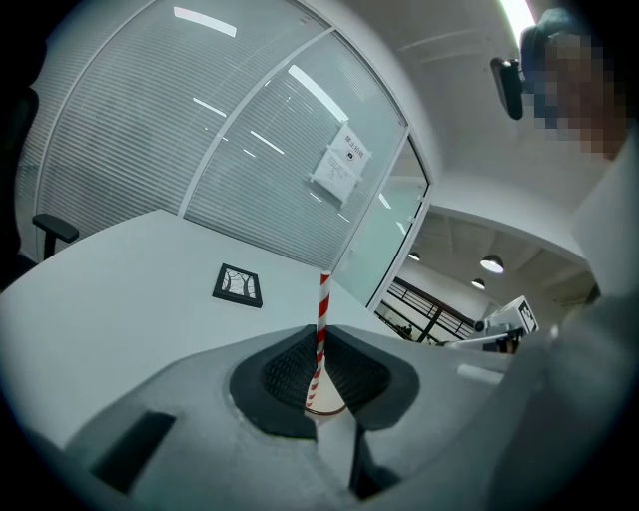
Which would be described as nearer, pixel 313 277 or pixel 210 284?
pixel 210 284

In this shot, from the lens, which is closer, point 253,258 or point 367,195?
point 253,258

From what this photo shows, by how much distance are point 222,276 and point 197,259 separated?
0.109 metres

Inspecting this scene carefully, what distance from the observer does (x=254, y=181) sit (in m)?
0.720

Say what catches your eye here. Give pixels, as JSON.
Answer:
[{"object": "red-and-white striped straw", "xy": [323, 317]}, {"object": "white cup", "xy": [329, 403]}]

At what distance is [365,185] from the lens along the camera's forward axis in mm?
1118

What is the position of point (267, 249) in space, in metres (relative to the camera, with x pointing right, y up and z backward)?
(-0.326, 0.028, -0.899)

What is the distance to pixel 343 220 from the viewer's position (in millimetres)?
1136

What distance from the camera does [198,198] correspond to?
600 mm

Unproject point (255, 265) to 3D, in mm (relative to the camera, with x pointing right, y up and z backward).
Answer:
(-247, -48, -548)

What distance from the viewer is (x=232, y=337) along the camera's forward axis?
0.215 m

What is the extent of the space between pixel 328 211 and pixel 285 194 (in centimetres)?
33.8

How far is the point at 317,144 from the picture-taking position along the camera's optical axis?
0.807m

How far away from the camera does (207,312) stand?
229 millimetres

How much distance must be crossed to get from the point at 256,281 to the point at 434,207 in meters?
2.420

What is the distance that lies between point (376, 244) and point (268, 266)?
4.238ft

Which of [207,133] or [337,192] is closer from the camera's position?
[207,133]

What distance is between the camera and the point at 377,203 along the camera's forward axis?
1.359 m
